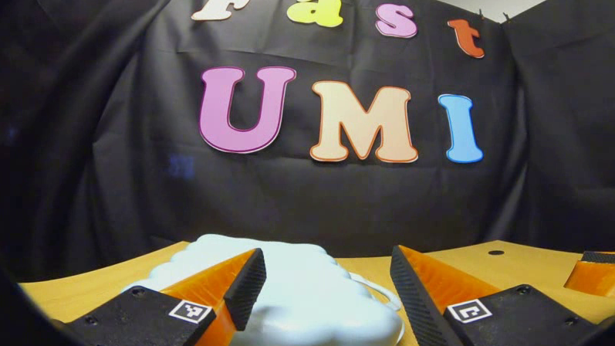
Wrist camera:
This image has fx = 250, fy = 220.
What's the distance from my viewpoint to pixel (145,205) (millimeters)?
723 millimeters
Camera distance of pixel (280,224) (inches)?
28.9 inches
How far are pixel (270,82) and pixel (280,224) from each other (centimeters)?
51.0 centimeters
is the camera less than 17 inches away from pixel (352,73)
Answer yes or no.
no
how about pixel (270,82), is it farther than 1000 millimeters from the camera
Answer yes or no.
no
